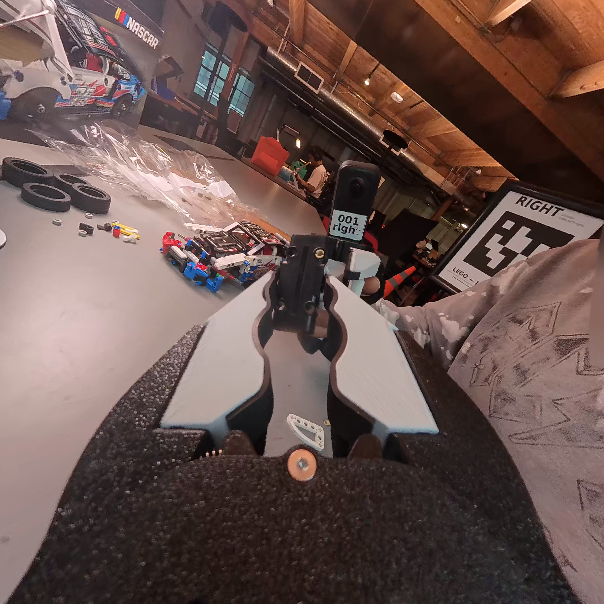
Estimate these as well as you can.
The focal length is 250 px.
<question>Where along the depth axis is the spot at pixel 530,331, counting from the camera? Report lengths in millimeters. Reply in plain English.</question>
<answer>In camera coordinates, the spot at pixel 530,331 has a depth of 270 millimeters.</answer>
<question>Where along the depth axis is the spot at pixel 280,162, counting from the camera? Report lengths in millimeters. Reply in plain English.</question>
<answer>In camera coordinates, the spot at pixel 280,162 has a depth of 2643 millimeters.</answer>
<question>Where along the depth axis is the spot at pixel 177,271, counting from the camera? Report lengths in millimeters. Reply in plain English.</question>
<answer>In camera coordinates, the spot at pixel 177,271 has a depth of 345 millimeters.</answer>
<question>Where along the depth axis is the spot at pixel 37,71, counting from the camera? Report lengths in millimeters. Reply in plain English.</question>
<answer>In camera coordinates, the spot at pixel 37,71 has a depth of 366 millimeters.</answer>
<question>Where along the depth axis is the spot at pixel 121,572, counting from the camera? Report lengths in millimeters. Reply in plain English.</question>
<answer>In camera coordinates, the spot at pixel 121,572 has a depth of 39 millimeters.</answer>
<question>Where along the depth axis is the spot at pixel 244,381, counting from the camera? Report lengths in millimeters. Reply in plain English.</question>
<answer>In camera coordinates, the spot at pixel 244,381 has a depth of 74 millimeters.</answer>
